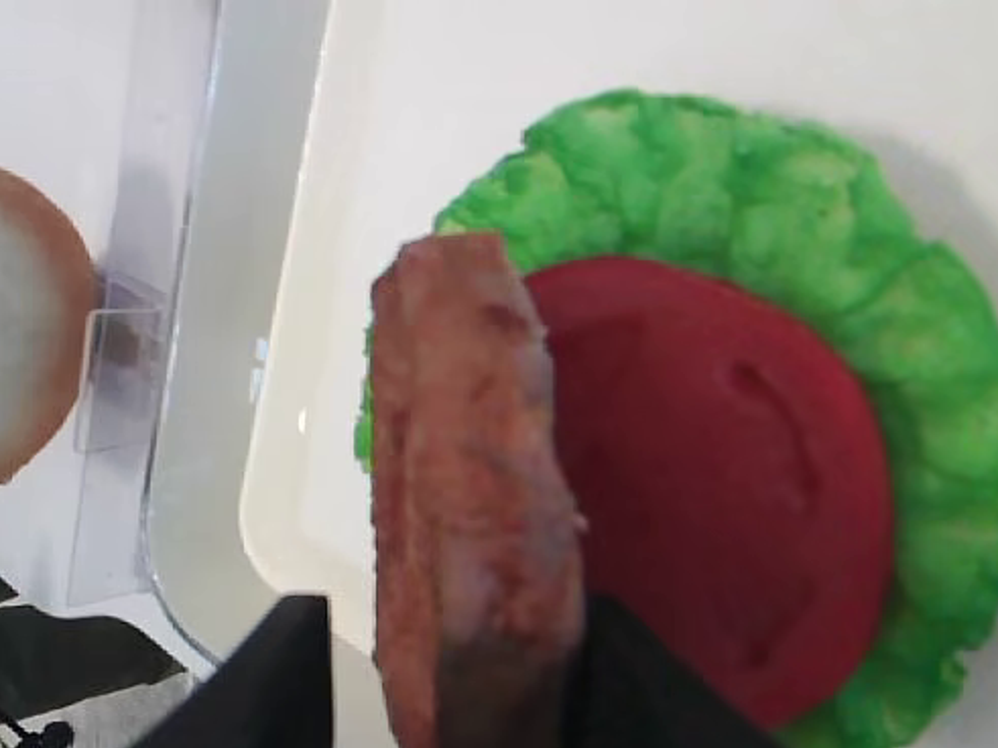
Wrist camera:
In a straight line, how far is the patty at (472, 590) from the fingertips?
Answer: 21 mm
